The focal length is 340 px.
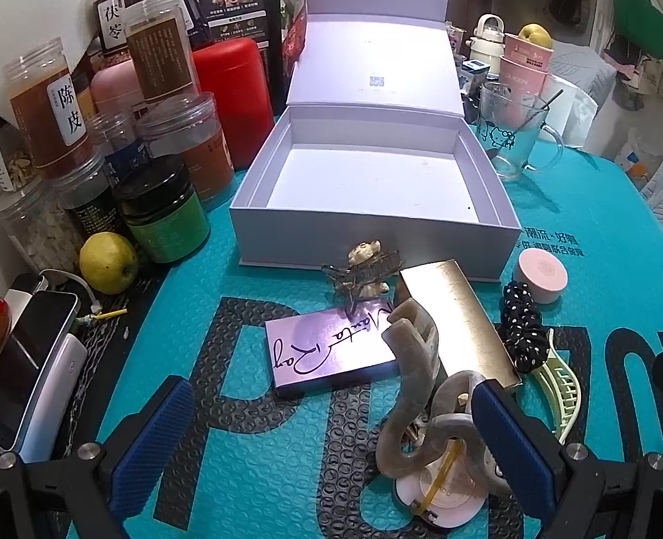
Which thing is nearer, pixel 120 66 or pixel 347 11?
pixel 120 66

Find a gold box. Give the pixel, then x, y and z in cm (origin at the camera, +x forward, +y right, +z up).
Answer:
(457, 322), at (19.2, 7.6, -3.2)

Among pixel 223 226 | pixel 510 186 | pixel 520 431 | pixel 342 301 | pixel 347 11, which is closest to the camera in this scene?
pixel 520 431

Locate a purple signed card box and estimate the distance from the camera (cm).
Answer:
(331, 344), 20.8 cm

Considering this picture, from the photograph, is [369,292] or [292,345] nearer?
[292,345]

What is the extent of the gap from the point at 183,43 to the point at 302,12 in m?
0.278

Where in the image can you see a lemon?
(108, 263)

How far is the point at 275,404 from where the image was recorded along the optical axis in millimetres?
196

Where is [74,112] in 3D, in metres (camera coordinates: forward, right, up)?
(0.197, -0.214, 0.134)

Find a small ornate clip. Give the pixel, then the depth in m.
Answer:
(364, 273), 0.218 m

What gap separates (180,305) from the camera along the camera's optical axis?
0.820 feet

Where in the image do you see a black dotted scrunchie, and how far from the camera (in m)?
[522,322], 0.197 m

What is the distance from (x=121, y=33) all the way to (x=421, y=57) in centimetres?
38.4

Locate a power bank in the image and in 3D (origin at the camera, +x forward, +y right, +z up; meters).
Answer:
(55, 398), at (0.171, -0.203, -0.092)

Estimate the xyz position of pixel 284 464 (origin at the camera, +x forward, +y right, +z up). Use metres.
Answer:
(0.168, -0.027, -0.112)

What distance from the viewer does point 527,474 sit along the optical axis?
0.063 m

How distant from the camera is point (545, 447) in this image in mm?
63

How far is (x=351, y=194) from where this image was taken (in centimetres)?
33.9

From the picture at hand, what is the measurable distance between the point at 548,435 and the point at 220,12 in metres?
0.516

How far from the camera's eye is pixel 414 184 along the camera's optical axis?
1.157ft

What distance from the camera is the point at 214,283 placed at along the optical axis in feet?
0.867

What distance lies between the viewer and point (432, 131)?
0.386m

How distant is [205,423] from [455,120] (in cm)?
41.1
